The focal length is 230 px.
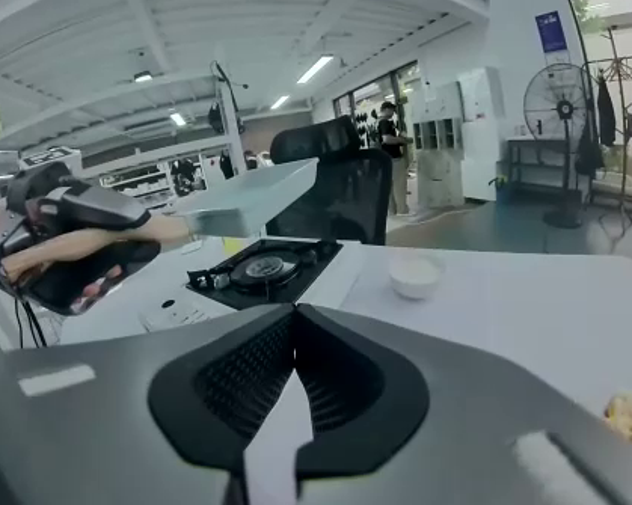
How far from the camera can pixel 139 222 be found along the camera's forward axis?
146 mm

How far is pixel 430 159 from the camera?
9.702ft

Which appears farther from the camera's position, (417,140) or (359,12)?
(417,140)

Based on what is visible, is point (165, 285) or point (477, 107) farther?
point (477, 107)

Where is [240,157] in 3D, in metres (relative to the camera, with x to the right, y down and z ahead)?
(-0.450, -0.553, 1.221)

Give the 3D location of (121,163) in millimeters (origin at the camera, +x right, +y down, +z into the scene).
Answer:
(-1121, -454, 974)

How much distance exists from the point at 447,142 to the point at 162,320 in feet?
11.382

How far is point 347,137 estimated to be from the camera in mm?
708

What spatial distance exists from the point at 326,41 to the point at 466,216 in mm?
3203

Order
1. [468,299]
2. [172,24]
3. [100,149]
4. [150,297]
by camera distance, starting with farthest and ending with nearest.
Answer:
[100,149]
[172,24]
[150,297]
[468,299]

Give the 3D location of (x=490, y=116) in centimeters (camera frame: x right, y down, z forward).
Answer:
(215.7, -148.5, 205.5)

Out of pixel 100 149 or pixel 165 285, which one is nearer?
pixel 165 285

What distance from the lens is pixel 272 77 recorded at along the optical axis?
3281mm

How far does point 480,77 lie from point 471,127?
0.648 m

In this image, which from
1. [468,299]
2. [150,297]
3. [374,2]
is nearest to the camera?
[468,299]

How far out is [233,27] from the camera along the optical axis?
1737 millimetres

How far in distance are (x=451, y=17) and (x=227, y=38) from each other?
3186mm

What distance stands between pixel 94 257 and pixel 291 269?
10.49 inches

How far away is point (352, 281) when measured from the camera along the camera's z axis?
424 mm

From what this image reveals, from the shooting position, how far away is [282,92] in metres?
3.515

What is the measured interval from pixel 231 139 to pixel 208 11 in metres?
1.836

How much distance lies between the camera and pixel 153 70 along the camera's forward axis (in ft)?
6.764

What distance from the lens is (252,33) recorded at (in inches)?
77.45
